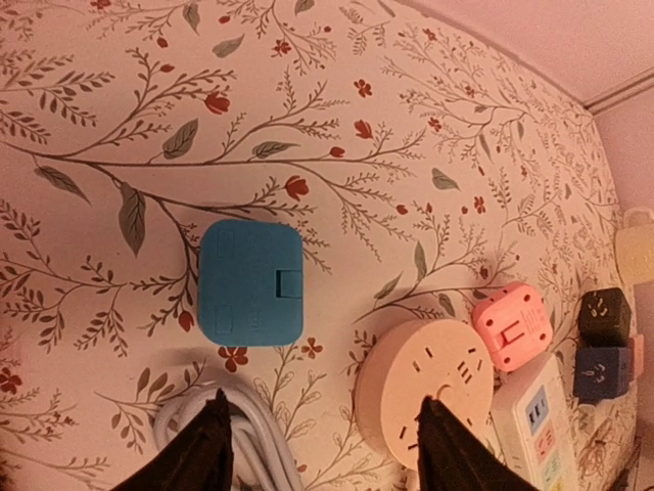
Prompt: How far back from the lens is the spot at pixel (439, 291)? (Unit: inches) Return JSON.
Response: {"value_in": 9.7}

Prompt: How far back from the lens is the spot at pixel (51, 332)? (Unit: inches) Return JSON.
Response: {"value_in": 5.3}

Prompt: How far back from the lens is the spot at pixel (357, 140)? (Unit: inches) Return JSON.
Response: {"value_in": 9.5}

Prompt: How far back from the lens is the spot at pixel (147, 436)? (Unit: inches) Return JSON.
Response: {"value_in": 5.7}

